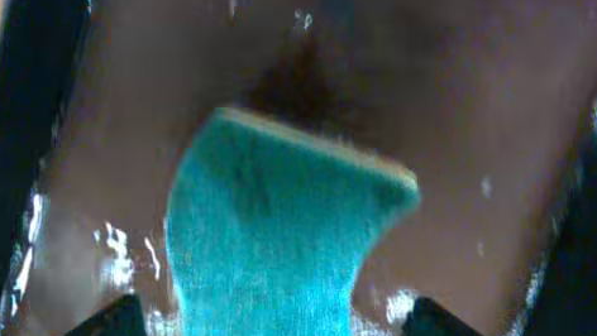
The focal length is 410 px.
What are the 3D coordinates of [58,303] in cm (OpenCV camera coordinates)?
(-8.7, 4.9, 14.2)

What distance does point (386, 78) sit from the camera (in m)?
0.140

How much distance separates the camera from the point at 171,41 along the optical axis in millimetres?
133

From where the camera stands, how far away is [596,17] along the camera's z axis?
142 millimetres

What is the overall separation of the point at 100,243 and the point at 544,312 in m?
0.157

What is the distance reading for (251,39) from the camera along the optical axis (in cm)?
13.5

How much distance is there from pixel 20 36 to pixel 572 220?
18.2cm

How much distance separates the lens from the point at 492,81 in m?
0.143

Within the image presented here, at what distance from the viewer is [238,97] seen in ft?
0.450

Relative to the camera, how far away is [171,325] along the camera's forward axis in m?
0.146

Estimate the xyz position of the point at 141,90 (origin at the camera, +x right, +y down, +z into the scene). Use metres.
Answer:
(-0.053, -0.026, 0.134)

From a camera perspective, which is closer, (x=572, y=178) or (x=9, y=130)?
(x=9, y=130)

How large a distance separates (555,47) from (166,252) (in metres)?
0.150

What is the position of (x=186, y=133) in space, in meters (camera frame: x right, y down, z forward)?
(-0.038, -0.012, 0.137)

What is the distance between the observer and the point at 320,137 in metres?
0.140

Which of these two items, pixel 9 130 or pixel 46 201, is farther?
pixel 46 201

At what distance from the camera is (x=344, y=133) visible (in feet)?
0.462

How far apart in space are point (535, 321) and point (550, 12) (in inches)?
4.19

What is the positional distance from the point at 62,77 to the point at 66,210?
4.5 centimetres

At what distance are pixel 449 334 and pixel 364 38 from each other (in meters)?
0.096
